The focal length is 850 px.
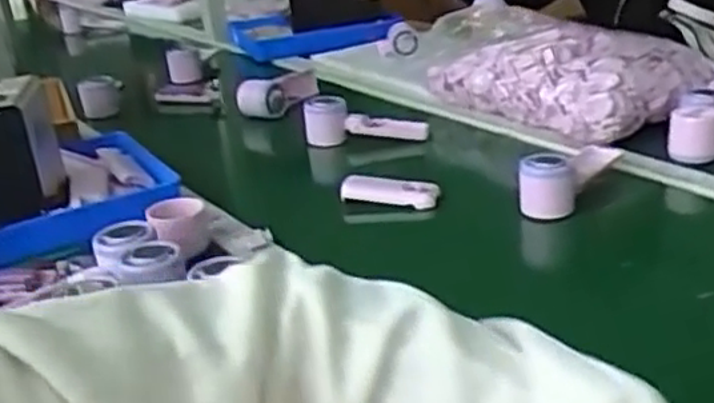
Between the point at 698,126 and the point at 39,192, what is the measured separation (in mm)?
712

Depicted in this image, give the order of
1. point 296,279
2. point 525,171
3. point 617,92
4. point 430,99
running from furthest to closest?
point 430,99 > point 617,92 > point 525,171 > point 296,279

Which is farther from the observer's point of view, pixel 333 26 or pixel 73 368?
pixel 333 26

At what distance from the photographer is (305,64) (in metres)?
1.482

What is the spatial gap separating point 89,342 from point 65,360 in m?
0.012

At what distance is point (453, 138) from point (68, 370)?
3.318 feet

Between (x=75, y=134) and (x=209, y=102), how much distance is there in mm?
322

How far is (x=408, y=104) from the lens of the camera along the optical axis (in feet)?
4.192

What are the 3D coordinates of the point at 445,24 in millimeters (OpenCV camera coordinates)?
(139, -275, 1326)

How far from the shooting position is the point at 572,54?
108.7cm

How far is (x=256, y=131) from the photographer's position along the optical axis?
51.41 inches

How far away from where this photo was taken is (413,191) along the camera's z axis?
0.930 meters

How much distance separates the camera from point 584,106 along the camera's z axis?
1.019m

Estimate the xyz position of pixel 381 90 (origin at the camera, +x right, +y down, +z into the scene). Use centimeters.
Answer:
(3.9, -17.3, 132.4)

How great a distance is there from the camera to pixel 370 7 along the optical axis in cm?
162.3

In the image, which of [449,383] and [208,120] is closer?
[449,383]

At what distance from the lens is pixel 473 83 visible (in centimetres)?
116.5

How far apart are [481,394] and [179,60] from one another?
1.249m

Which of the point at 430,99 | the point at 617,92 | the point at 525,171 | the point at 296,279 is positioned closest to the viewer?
the point at 296,279

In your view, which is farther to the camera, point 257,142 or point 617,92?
point 257,142

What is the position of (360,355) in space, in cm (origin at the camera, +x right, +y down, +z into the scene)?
(0.1, 5.5, 30.0)

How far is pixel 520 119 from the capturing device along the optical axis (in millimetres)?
1121

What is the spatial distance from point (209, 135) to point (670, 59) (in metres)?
0.717
